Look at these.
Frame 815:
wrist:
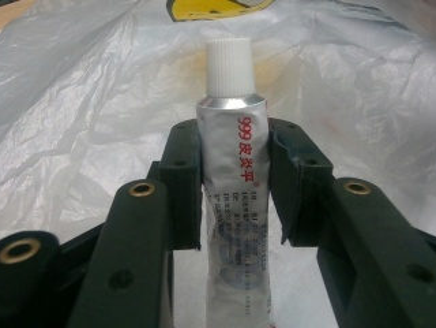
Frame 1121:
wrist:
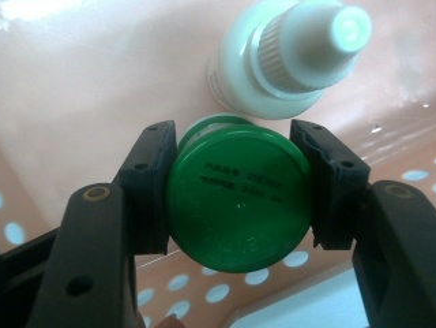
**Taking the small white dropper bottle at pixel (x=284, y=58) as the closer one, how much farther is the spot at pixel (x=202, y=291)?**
52 mm

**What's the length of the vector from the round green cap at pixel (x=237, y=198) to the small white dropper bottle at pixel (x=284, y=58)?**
36 mm

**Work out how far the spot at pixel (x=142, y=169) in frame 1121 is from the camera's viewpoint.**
71 mm

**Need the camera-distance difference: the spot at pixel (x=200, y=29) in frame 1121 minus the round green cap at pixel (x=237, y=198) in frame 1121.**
44 mm

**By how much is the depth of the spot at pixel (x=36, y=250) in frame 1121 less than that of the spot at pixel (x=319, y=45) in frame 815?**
260 mm

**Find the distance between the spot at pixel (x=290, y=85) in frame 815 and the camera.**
300 mm

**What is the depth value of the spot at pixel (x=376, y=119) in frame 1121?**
135 mm

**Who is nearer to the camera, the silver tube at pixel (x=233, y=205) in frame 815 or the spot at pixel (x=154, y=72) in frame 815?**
the silver tube at pixel (x=233, y=205) in frame 815

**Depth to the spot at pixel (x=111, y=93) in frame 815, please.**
282 mm

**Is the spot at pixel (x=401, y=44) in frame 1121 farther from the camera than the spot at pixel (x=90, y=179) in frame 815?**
no

